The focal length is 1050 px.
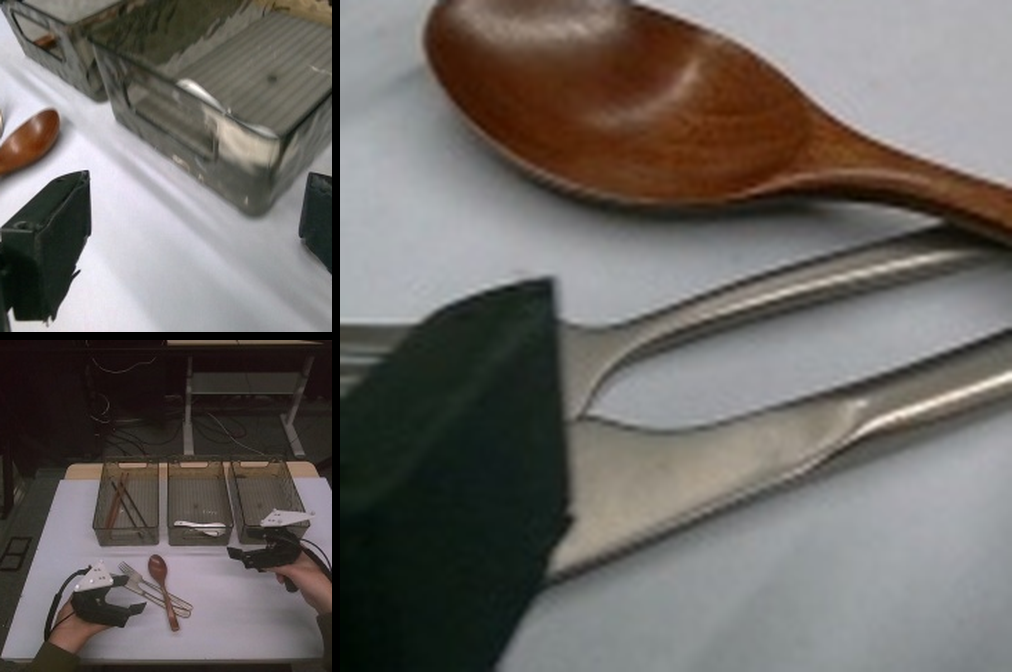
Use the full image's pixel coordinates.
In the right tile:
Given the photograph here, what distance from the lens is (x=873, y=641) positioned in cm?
13.5

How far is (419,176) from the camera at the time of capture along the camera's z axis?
0.595ft

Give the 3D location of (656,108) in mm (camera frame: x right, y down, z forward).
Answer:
(-3, -37, 174)

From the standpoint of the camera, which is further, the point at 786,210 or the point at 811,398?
the point at 786,210

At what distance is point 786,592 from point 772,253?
5.7cm

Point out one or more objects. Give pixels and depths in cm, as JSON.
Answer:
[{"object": "knife", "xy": [965, 389], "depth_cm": 15.1}, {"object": "wooden spoon", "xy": [797, 171], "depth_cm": 16.5}, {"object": "fork", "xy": [627, 336], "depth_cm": 15.9}]

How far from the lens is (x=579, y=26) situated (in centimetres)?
18.0

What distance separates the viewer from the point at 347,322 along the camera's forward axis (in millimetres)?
164

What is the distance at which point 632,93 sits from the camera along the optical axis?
6.89 inches

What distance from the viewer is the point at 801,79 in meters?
0.196

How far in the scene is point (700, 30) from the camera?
0.183 m

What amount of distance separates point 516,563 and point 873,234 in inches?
4.13

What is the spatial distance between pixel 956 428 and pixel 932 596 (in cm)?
2.6

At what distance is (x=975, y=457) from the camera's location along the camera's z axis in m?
0.149

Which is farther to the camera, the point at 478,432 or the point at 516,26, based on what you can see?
the point at 516,26

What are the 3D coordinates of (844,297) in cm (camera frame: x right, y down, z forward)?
(2.7, -0.6, 16.4)

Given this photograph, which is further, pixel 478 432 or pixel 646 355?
pixel 646 355
